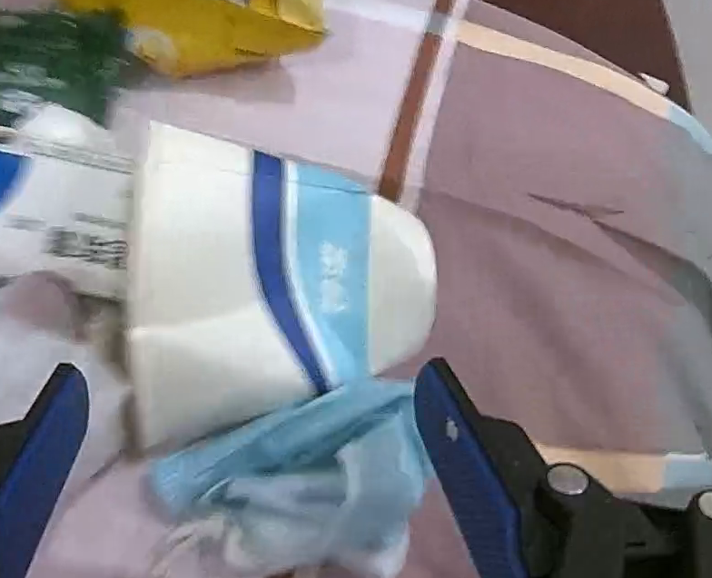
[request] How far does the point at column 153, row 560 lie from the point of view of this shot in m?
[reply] 0.158 m.
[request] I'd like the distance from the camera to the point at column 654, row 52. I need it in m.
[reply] 0.312 m.
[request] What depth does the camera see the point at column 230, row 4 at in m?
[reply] 0.188 m.
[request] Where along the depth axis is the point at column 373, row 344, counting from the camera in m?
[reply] 0.161 m.
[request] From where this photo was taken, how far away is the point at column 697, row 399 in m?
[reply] 0.218 m.
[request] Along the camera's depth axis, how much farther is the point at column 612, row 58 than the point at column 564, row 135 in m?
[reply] 0.043 m.
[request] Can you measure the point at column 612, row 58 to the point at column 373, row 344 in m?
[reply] 0.254 m.
